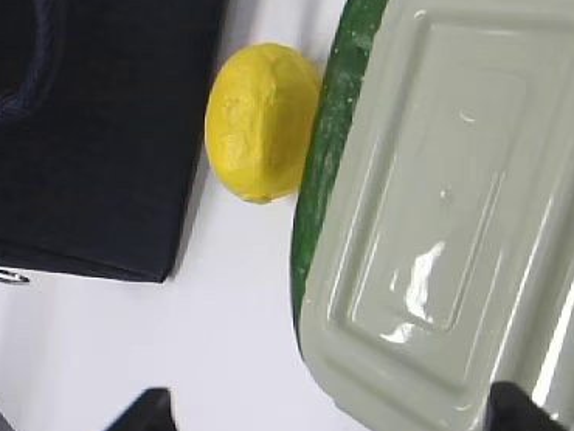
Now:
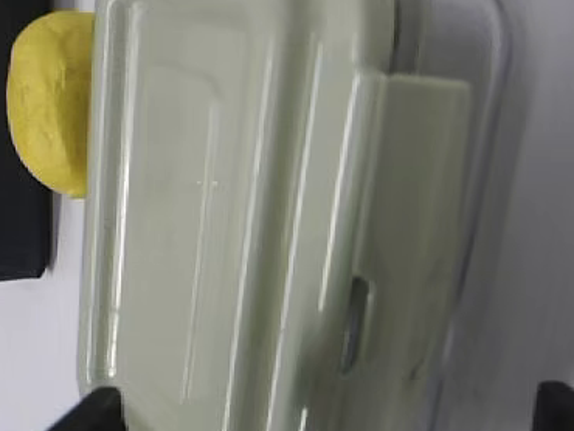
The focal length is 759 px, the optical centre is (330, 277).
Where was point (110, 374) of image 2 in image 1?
[353, 319]
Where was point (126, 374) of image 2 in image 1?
[371, 317]
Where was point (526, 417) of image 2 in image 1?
out of view
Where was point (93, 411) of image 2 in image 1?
on the gripper
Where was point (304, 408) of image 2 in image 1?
out of view
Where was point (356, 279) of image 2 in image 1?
out of view
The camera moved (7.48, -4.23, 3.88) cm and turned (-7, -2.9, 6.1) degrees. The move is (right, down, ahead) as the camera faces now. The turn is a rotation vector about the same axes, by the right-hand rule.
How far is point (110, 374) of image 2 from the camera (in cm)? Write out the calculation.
Same point in image 1: (353, 319)
Lens distortion: small
Corrected for the turn = (353, 319) rotated by (7, 2.9, -6.1) degrees = (391, 222)
Shift in x = 391 - 110 = 281 px
Pixels from centre = 391 - 330 = 61 px
Depth = (focal length * move right - pixels from centre * move ahead) / shift = (759 * 7.48 - 61 * 3.88) / 281 = (5677.32 - 236.68) / 281 = 5440.64 / 281 = 19.4 cm
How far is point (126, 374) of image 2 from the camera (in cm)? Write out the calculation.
Same point in image 1: (371, 317)
Lens distortion: small
Corrected for the turn = (371, 317) rotated by (7, 2.9, -6.1) degrees = (409, 218)
Shift in x = 409 - 126 = 283 px
Pixels from centre = 409 - 330 = 79 px
Depth = (focal length * move right - pixels from centre * move ahead) / shift = (759 * 7.48 - 79 * 3.88) / 283 = (5677.32 - 306.52) / 283 = 5370.8 / 283 = 19.0 cm
